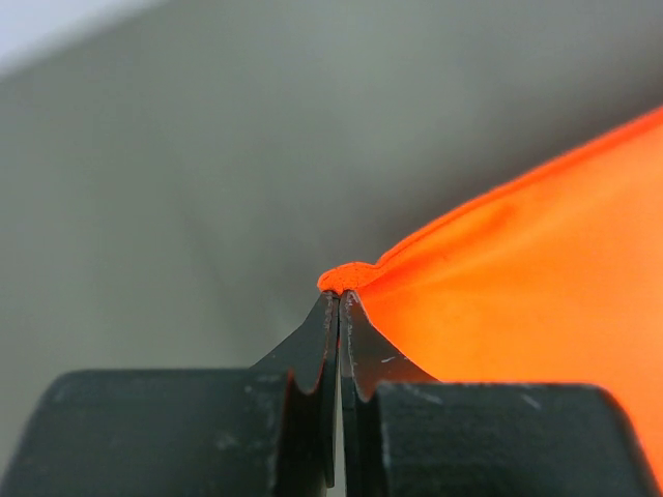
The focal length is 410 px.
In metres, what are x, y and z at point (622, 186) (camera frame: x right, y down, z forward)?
(0.138, -0.030, 0.193)

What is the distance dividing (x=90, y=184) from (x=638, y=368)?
12.90 inches

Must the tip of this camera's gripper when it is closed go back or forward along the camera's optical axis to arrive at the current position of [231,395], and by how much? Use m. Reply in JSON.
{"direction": "back", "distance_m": 0.116}

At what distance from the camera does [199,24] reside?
253 millimetres

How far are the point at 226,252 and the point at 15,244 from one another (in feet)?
0.468

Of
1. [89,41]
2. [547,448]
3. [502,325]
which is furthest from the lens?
[89,41]

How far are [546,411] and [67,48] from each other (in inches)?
13.13

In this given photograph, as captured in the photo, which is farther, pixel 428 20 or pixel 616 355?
pixel 428 20

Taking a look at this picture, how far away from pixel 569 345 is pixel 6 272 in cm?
33.4

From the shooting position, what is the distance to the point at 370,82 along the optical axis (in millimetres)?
238

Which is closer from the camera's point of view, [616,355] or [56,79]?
[616,355]

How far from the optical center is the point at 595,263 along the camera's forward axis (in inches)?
7.66

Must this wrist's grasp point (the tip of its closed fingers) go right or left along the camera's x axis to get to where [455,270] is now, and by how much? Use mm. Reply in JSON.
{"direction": "right", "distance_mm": 56}

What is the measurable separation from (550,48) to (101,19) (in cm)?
28.0

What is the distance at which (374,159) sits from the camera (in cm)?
23.5

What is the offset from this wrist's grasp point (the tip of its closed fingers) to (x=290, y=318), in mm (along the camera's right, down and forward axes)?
(-28, 21, 85)

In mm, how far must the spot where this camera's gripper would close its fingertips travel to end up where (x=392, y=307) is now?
52

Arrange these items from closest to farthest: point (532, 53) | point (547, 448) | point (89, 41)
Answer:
1. point (547, 448)
2. point (532, 53)
3. point (89, 41)

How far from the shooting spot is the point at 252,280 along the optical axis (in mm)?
238

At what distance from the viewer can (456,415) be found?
3.2cm

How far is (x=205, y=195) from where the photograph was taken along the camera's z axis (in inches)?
9.63

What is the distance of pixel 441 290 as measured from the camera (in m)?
0.194

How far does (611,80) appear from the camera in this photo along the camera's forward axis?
8.78 inches

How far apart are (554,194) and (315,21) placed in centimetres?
17.1

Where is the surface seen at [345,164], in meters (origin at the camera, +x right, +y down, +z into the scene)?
(0.005, -0.050, 0.236)

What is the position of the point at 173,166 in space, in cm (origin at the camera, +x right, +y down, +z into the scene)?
(-10.1, -5.1, 24.8)
